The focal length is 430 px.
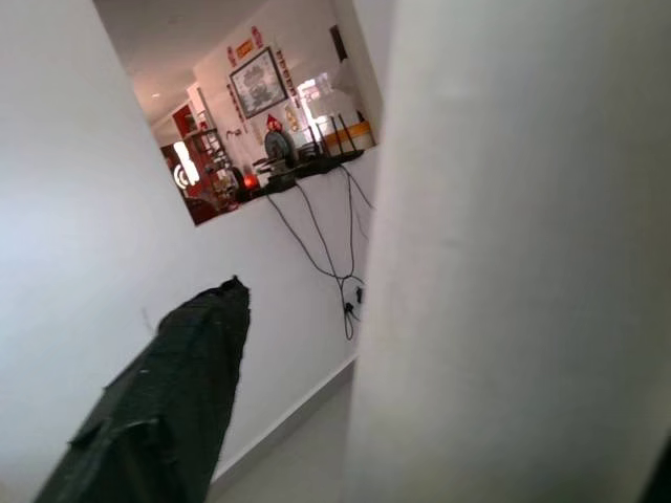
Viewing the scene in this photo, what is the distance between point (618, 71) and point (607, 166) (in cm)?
6.5

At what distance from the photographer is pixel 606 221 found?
0.188ft

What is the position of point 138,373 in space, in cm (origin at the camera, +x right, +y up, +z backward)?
(-3.5, -2.2, -7.6)

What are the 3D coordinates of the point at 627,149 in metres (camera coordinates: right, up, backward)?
(0.053, 0.019, -0.077)

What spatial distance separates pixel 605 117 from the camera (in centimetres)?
7.7

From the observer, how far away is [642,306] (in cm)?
5.8

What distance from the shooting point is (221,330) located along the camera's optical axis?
0.083m

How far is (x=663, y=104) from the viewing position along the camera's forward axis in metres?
0.077

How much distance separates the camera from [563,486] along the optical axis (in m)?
0.061

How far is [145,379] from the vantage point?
0.073m

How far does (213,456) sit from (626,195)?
0.078 metres

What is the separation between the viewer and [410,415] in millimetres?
69

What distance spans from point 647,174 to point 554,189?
12mm

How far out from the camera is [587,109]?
0.078m

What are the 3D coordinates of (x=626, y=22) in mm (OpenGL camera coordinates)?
(69, 55, -101)
